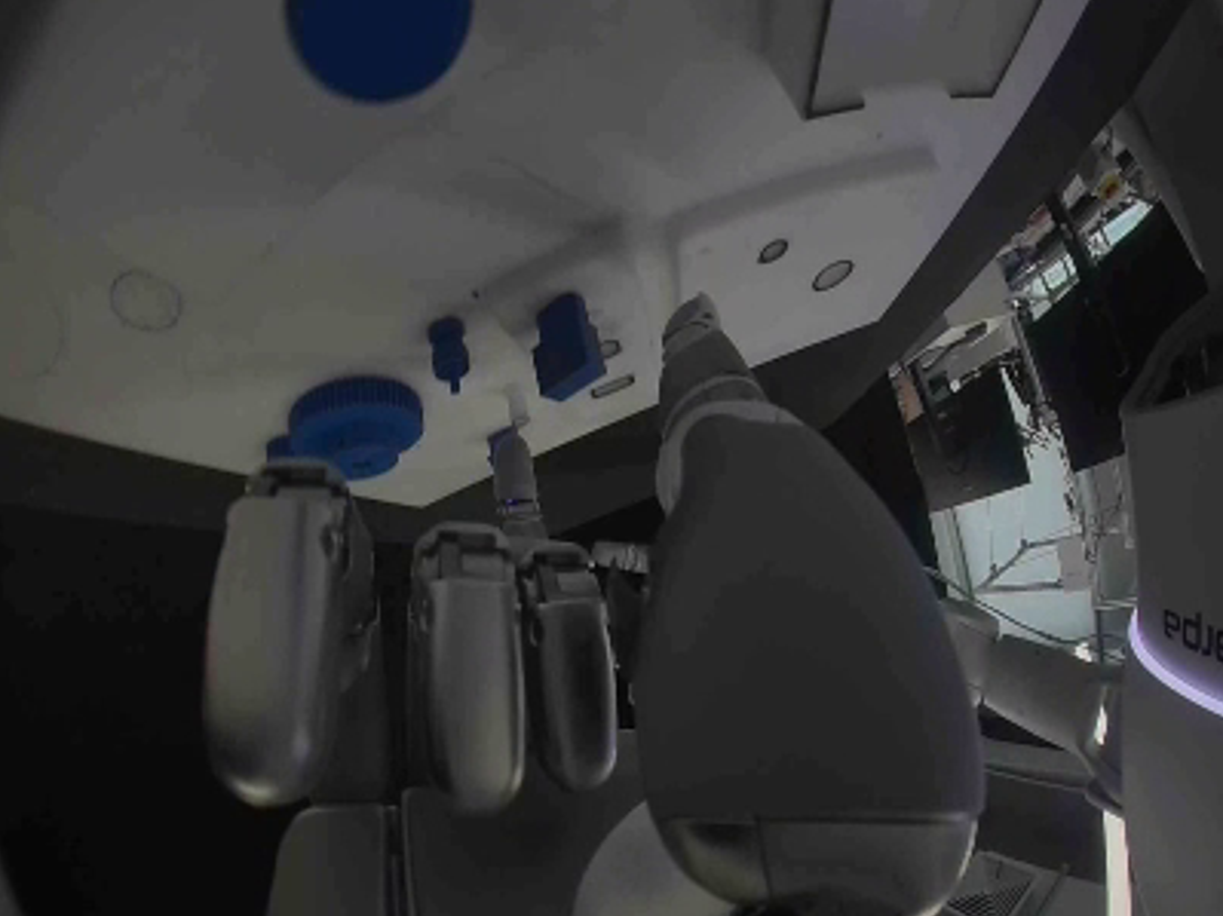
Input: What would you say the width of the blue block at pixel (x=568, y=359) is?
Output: I'd estimate 2.2 cm.
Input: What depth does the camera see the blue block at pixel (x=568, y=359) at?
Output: 13.3 cm or so.
